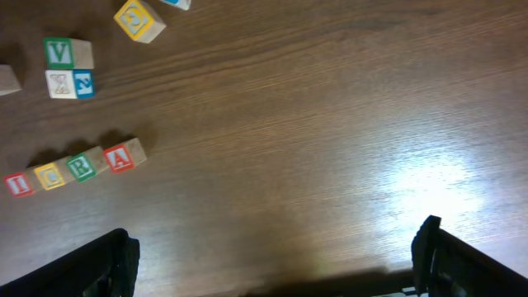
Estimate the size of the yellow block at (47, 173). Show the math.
Real span: about 3.0 cm
Opposite edges: (43, 165), (54, 187)
Apparent span = sqrt((54 - 43)^2 + (187 - 165)^2) = 25 px
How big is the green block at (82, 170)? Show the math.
Real span: about 3.0 cm
Opposite edges: (74, 157), (88, 179)
Apparent span = sqrt((88 - 74)^2 + (179 - 157)^2) = 26 px
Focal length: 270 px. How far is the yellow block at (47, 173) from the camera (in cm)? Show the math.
Distance = focal length * real span / apparent span = 270 * 3.0 / 25 = 32.4 cm
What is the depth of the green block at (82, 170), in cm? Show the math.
Distance = focal length * real span / apparent span = 270 * 3.0 / 26 = 31.2 cm
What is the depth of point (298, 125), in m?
0.317
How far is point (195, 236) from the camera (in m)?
0.369
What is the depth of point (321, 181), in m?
0.334
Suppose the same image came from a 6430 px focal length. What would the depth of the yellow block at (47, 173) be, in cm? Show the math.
Distance = focal length * real span / apparent span = 6430 * 3.0 / 25 = 771.6 cm
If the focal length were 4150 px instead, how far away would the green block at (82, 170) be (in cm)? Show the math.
Distance = focal length * real span / apparent span = 4150 * 3.0 / 26 = 478.8 cm
